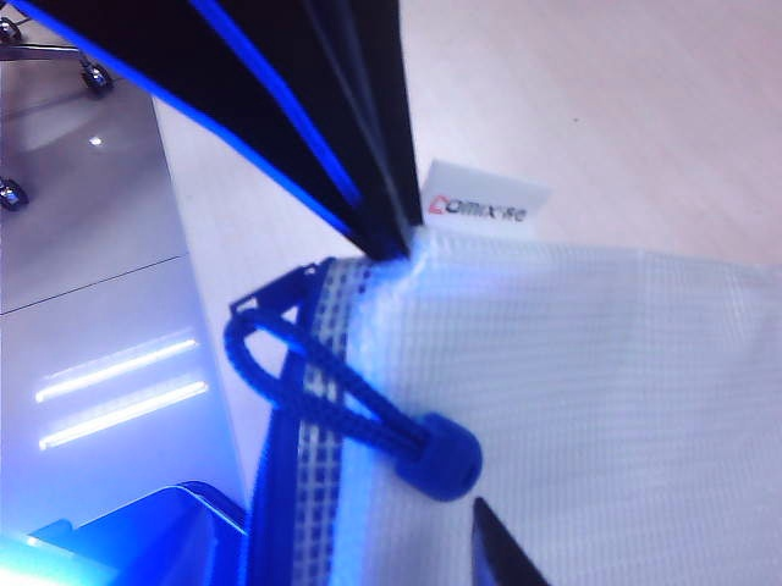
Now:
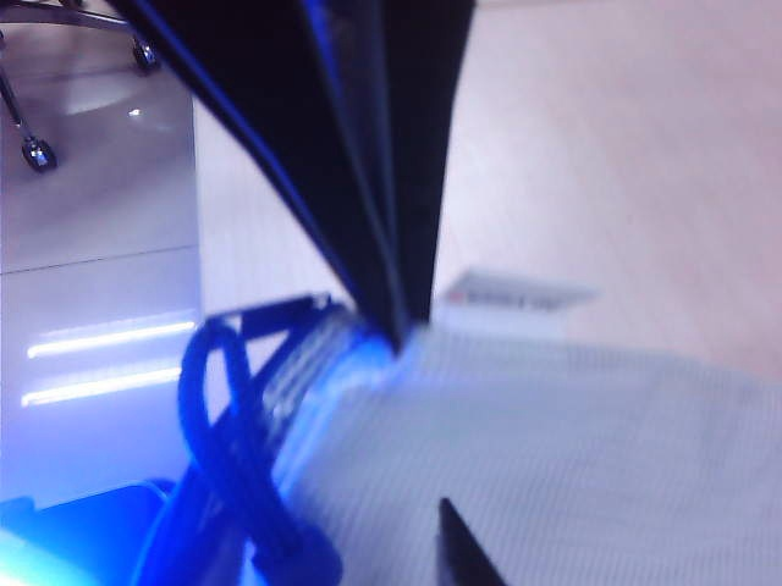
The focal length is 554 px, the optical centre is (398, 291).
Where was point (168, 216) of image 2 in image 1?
[148, 232]
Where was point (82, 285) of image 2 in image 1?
[77, 314]
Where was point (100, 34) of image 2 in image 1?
[48, 65]
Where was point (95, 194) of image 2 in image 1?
[73, 223]
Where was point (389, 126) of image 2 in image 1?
moved
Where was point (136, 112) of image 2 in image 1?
[96, 138]
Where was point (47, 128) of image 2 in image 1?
[10, 167]
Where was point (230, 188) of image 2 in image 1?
[204, 160]
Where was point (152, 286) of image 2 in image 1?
[146, 302]
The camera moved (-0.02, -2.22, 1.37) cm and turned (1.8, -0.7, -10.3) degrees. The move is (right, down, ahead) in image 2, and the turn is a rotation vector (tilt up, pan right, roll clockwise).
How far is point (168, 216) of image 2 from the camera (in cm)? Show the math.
Match in image 1: (148, 232)
Lens distortion: small
Corrected for the turn = (148, 232) rotated by (-1.8, 0.7, 10.3) degrees = (170, 207)
Shift in y = 207 − 216 = -9 px, too small to triangulate
Depth ≈ 123.0 cm
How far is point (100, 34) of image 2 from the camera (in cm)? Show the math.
Match in image 1: (48, 65)
Lens distortion: small
Corrected for the turn = (48, 65) rotated by (-1.8, 0.7, 10.3) degrees = (105, 30)
Shift in x = 105 − 100 = 5 px, too small to triangulate
Depth ≈ 155.6 cm
